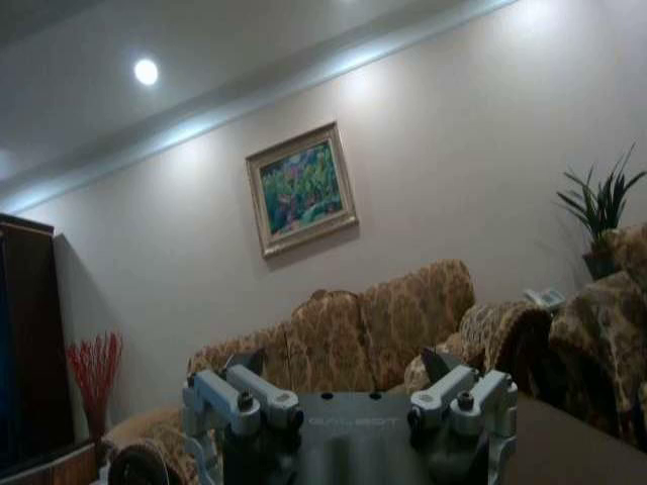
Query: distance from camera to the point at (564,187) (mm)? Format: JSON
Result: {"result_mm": 2531}
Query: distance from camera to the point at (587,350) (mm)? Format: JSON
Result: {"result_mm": 1289}
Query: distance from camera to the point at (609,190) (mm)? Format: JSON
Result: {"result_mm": 2198}
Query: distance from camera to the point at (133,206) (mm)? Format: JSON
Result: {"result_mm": 2888}
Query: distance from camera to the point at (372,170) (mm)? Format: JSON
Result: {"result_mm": 2712}
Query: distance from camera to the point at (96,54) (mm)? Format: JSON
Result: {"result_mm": 2223}
